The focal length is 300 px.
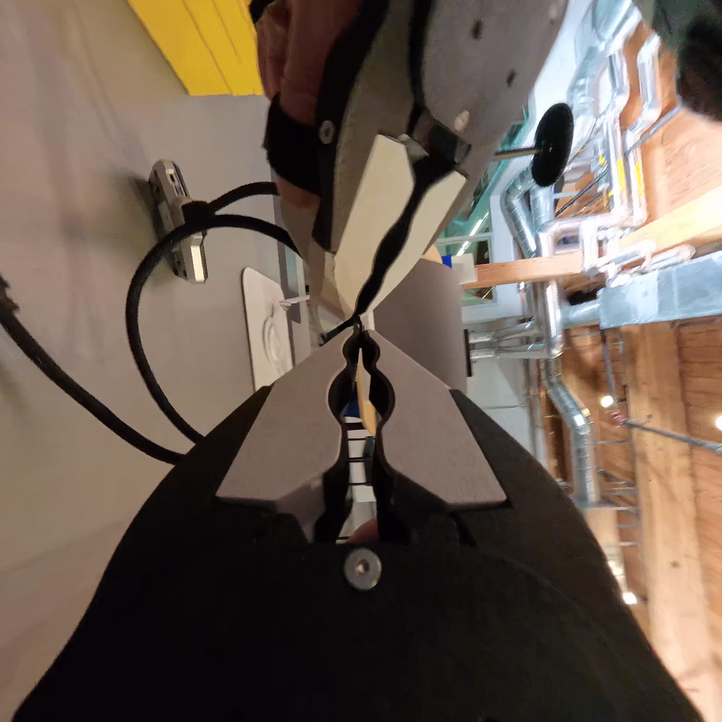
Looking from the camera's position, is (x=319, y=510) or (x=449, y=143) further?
(x=449, y=143)

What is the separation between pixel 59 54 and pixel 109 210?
0.10 meters

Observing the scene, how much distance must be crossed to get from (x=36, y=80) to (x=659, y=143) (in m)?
4.23

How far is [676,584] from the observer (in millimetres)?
2718

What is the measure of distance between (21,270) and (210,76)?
30.3cm

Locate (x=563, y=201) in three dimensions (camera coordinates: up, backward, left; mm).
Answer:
(1909, -3631, -2427)

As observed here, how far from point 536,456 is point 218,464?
17.591 feet

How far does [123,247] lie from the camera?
0.788 feet

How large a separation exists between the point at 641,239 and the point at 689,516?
2.48m

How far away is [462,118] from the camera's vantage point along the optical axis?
0.343 feet

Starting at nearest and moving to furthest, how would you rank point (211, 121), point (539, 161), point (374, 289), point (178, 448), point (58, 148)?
point (374, 289), point (58, 148), point (178, 448), point (211, 121), point (539, 161)

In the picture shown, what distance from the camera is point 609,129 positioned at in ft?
8.28

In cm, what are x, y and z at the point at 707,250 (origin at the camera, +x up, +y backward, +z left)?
(78.8, -215.5, -246.6)

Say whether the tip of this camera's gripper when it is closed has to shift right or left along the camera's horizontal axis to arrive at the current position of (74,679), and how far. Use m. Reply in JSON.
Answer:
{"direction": "left", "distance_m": 0.040}

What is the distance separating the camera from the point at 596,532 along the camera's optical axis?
117.26 inches

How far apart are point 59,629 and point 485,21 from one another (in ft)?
1.09

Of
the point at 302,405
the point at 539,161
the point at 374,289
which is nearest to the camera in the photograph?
the point at 302,405

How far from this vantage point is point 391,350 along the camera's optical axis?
115 millimetres

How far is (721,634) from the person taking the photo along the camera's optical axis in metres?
2.60

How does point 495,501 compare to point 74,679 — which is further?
point 495,501

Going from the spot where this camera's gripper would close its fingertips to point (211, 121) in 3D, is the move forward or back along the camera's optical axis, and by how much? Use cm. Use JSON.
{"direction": "forward", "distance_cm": 24.0}

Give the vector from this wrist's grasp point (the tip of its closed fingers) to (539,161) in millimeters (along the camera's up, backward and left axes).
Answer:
(1180, -1658, -1064)

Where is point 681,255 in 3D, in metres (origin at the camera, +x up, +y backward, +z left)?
(0.691, -1.977, -2.090)

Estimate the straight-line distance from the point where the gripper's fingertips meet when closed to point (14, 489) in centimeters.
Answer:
19.9

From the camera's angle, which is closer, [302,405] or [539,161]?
[302,405]

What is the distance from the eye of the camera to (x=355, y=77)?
77 mm

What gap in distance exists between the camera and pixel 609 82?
2.51m
